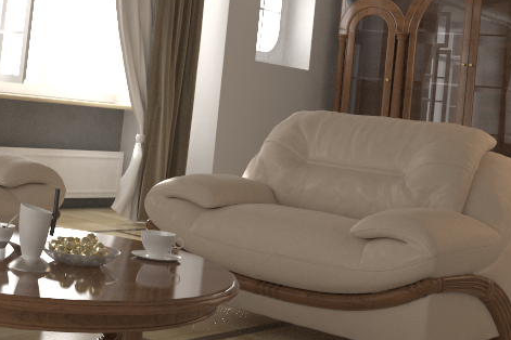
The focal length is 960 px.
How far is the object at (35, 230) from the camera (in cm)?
251.0
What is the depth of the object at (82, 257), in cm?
265.4
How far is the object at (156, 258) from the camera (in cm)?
286.9
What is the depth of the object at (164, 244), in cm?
286.6
